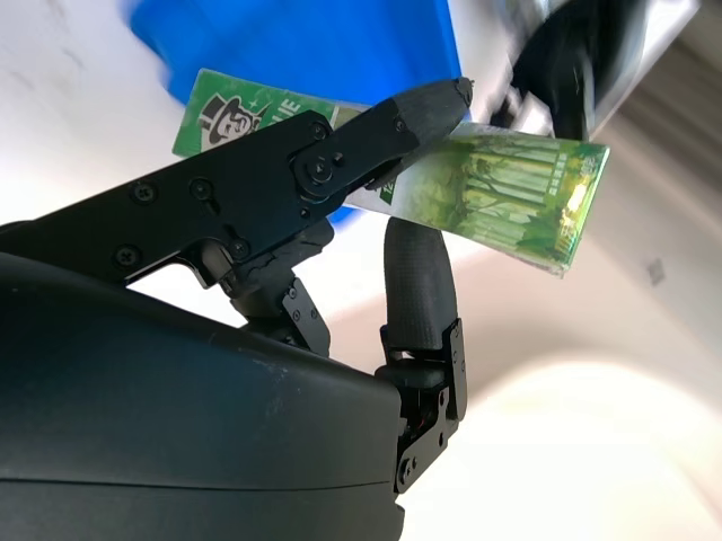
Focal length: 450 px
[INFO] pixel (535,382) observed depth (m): 0.68
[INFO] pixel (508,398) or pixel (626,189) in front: pixel (508,398)
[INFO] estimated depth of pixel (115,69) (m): 0.26
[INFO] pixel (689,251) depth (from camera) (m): 1.37
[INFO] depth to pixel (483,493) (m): 0.69
